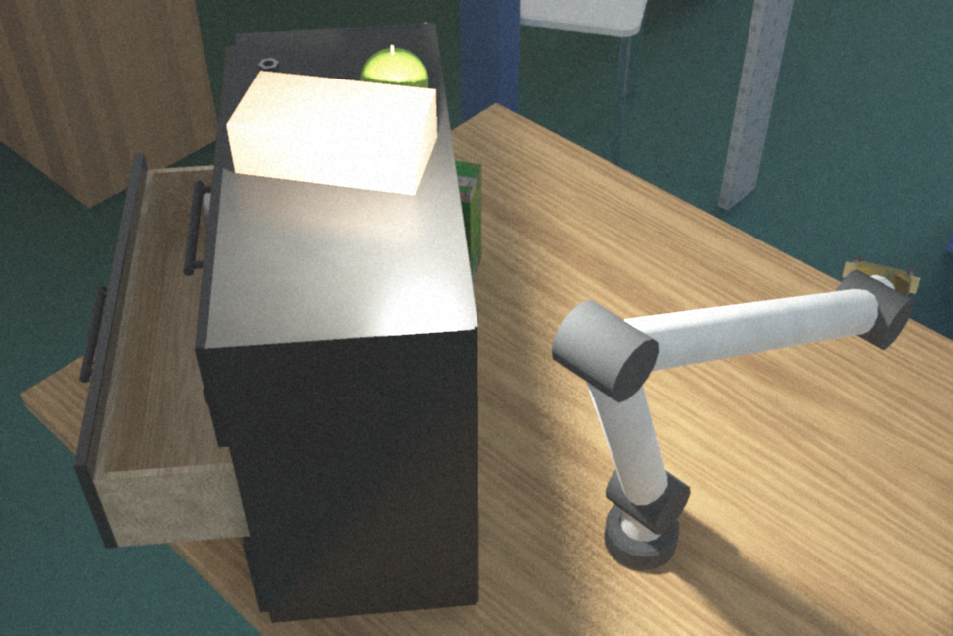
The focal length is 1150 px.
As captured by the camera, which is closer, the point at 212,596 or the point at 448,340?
the point at 448,340

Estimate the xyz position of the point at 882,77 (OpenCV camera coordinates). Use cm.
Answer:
(129.2, -76.7, 367.5)

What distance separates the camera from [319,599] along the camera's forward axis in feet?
4.056

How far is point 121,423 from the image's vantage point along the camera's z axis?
1170mm

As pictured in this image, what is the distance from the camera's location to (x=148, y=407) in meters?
1.284

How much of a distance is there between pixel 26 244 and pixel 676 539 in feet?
7.702

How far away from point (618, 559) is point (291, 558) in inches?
14.70

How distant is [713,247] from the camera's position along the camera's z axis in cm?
170.5

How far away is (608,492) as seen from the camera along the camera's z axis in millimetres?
1267

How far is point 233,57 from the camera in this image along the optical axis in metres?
1.302

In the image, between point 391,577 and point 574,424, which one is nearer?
point 391,577

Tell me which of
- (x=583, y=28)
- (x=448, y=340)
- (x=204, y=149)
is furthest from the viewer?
(x=204, y=149)

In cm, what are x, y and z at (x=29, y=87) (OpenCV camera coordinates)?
(-118.3, -60.8, 305.1)

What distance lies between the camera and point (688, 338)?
3.404ft

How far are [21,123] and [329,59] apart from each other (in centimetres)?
226.4

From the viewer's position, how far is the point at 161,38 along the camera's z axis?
122.47 inches

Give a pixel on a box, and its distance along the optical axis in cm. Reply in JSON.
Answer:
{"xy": [334, 131], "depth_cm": 108.3}

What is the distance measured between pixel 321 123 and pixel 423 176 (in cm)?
11.1
